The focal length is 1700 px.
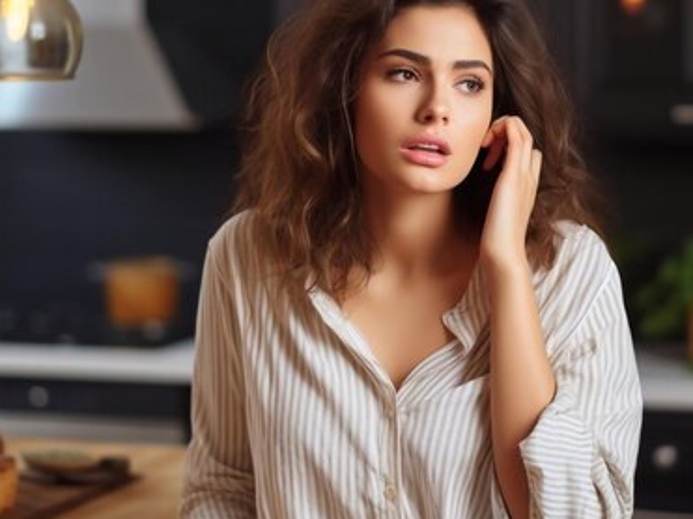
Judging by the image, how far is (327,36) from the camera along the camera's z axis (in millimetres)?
2135

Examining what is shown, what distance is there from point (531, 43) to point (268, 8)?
2291mm

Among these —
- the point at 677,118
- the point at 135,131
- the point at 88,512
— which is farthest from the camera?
the point at 135,131

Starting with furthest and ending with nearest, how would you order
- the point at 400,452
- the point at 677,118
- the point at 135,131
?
the point at 135,131
the point at 677,118
the point at 400,452

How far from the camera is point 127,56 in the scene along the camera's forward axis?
4.23 metres

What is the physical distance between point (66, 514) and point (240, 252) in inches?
20.0

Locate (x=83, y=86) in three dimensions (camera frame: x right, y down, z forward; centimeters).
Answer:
(-66, -43, 430)

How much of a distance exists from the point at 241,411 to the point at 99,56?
2.26 meters

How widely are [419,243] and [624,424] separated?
353 millimetres

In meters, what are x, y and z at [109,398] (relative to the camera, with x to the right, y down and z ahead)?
(-0.56, 0.33, 4.00)

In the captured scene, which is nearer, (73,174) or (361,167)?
(361,167)

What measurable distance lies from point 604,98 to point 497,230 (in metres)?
1.93

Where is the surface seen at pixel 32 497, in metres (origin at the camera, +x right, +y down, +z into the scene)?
(-0.45, 0.34, 2.44)

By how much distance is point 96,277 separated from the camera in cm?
474

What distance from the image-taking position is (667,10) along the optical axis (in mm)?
3825

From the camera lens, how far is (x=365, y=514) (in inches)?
78.1

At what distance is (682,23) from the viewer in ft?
12.5

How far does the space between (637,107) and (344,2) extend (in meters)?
1.85

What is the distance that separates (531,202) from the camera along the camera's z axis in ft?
6.78

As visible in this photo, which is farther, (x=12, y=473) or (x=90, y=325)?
(x=90, y=325)

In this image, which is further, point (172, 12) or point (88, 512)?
point (172, 12)

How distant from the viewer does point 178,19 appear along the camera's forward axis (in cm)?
438

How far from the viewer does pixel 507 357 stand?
1.95 m
